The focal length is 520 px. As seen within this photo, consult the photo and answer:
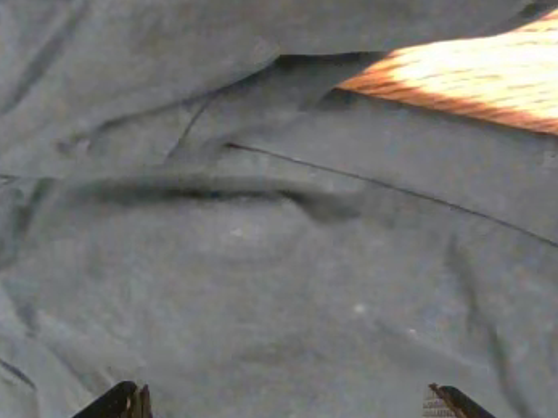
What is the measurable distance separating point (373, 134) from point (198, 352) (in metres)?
0.118

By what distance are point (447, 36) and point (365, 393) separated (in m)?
0.131

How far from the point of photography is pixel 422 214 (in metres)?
0.175

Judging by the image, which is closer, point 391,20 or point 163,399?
point 391,20

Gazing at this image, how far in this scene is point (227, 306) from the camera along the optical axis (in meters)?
0.211

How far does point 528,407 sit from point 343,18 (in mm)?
144

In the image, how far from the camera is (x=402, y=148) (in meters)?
0.172

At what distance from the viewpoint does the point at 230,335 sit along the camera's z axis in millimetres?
214

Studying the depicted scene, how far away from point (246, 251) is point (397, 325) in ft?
0.204

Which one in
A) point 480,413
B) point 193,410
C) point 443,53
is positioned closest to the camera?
point 480,413

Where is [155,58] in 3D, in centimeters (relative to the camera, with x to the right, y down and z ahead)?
(-4.4, -5.3, 18.5)

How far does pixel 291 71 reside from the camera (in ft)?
0.575

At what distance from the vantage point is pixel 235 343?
0.215m

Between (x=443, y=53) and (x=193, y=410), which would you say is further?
(x=193, y=410)

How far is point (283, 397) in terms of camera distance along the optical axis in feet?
0.696

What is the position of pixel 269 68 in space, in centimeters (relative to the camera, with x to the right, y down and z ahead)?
(-0.3, -4.7, 17.7)

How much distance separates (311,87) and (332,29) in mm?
19

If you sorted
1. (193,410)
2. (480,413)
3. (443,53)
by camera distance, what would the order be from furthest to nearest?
1. (193,410)
2. (443,53)
3. (480,413)

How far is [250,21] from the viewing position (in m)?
0.173

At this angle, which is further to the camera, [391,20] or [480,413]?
[391,20]

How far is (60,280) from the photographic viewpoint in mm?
232

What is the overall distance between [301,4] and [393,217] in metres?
0.077

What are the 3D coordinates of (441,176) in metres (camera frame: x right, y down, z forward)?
(0.053, -0.011, 0.169)
